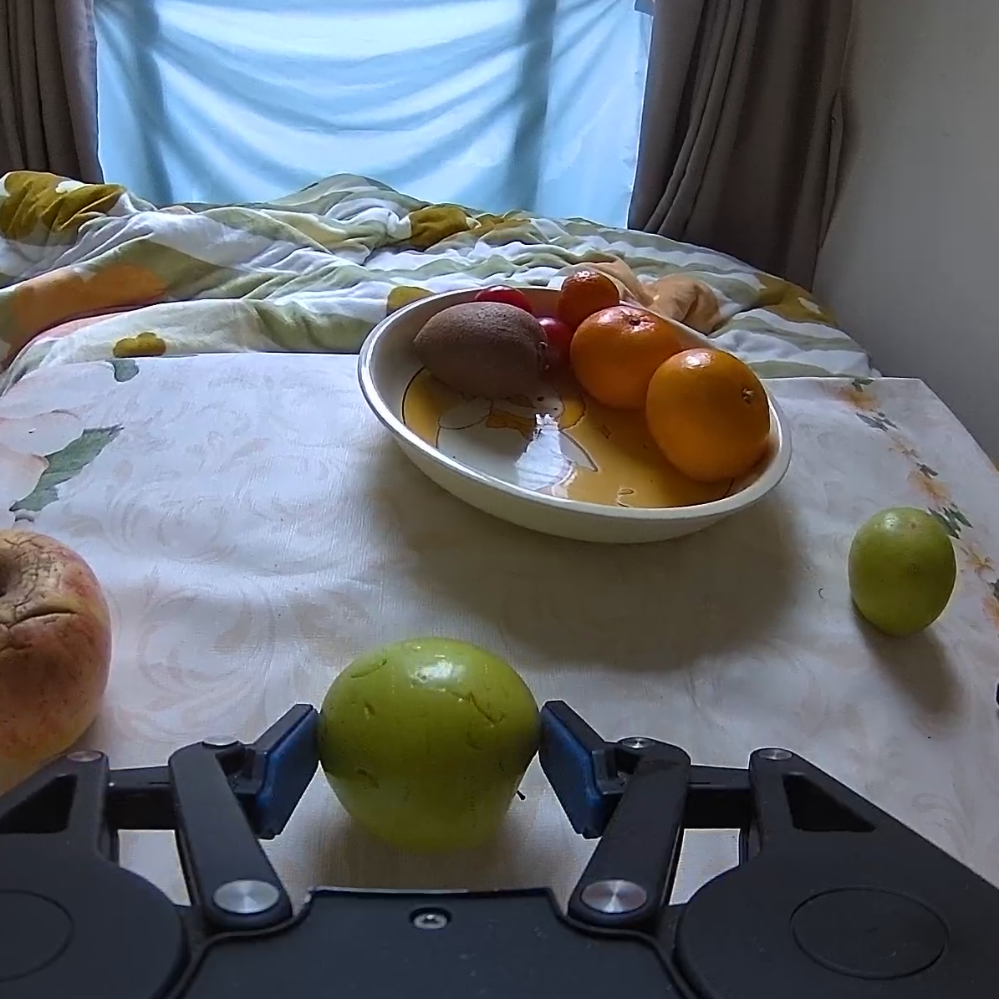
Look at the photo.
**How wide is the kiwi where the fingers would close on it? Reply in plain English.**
A gripper closing on the kiwi needs an opening of about 6.2 cm.

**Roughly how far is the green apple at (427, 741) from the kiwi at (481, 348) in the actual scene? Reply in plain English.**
Going straight from the green apple at (427, 741) to the kiwi covers 20.2 cm.

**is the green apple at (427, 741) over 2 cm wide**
yes

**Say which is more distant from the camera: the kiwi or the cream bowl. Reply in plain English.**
Ranking the kiwi and the cream bowl by depth, the farther comes out as the kiwi.

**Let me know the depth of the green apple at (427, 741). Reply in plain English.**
Looking through the camera, the green apple at (427, 741) is about 12.2 cm away.

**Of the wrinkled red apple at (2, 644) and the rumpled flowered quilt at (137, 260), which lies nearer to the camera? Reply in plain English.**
Out of the wrinkled red apple at (2, 644) and the rumpled flowered quilt, closest to the camera is the wrinkled red apple.

